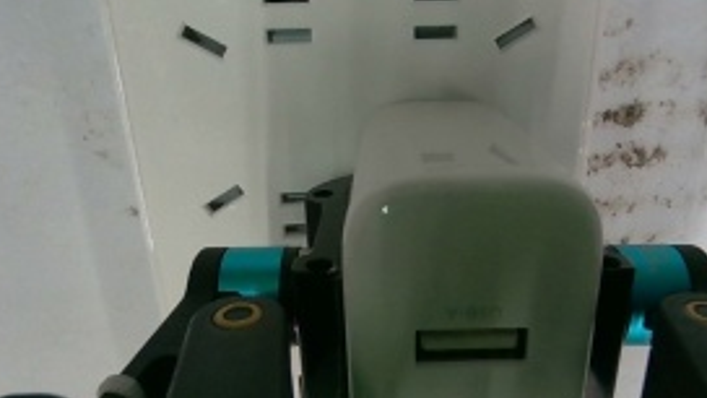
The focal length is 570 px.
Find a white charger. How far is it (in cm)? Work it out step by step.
Location: (471, 232)
Edge pixels: (347, 314), (591, 314)
Span in pixels = 591 - 347 = 244 px
True span ≈ 3.1 cm
Depth = focal length × true span / span in pixels = 570 × 3.1 / 244 = 7.2 cm
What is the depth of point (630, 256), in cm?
8.8
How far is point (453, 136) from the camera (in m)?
0.076
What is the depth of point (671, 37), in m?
0.130
